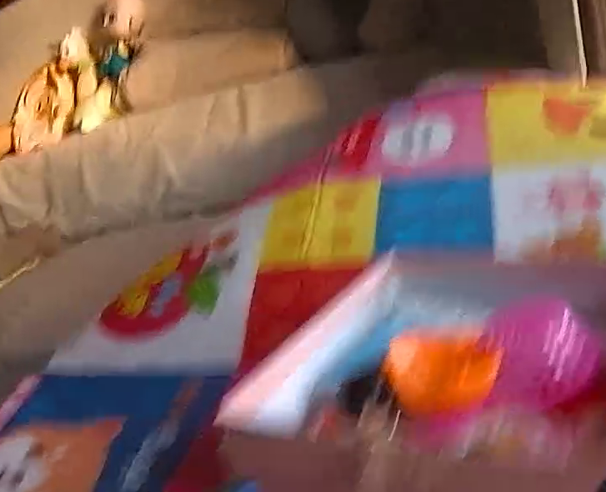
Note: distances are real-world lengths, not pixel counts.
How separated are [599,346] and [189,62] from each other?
1.283 meters

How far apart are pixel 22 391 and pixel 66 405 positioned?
69mm

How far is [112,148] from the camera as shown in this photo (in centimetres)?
150.7

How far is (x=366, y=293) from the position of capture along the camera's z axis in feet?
1.254

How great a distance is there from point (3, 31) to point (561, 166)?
1891 millimetres

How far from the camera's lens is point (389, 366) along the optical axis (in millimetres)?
310

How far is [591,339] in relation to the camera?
318 mm

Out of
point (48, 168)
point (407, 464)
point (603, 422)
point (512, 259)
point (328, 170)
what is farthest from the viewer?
point (48, 168)

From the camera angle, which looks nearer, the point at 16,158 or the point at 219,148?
the point at 219,148

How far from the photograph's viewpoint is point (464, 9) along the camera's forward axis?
4.315 feet

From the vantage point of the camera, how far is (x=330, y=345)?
0.347 m

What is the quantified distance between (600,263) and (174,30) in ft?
4.556

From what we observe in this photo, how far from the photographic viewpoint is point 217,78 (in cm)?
139.4

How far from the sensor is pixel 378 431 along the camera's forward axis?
278mm

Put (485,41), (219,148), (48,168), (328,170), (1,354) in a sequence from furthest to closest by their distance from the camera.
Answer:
(48,168), (219,148), (485,41), (1,354), (328,170)

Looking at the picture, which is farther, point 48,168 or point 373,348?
point 48,168

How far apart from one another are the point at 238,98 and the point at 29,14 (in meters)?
0.927

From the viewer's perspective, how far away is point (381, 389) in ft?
0.988

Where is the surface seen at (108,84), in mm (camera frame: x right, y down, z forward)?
(-526, -435, 1564)

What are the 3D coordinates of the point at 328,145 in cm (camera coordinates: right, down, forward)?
(2.5, -10.7, 65.4)

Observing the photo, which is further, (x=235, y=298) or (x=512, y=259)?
(x=235, y=298)

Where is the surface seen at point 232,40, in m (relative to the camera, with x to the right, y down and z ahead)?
(-0.177, -0.478, 1.388)

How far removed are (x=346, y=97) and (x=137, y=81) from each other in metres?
0.540
